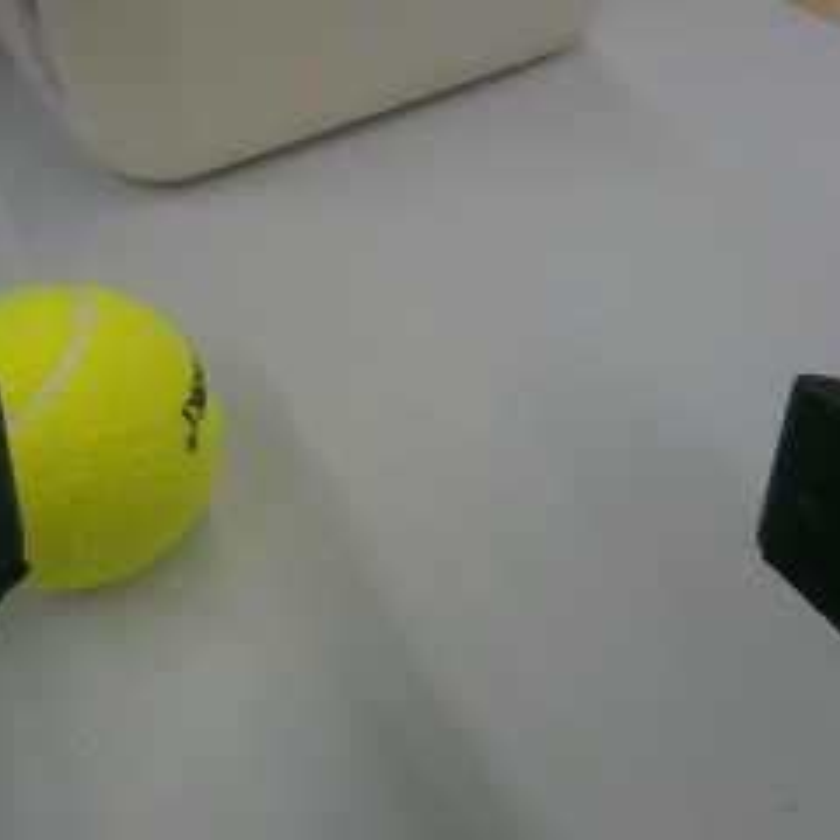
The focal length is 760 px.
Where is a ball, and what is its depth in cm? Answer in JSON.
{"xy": [71, 432], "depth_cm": 14.1}
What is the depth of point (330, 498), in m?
0.202
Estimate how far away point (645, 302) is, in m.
0.249
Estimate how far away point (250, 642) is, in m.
0.177
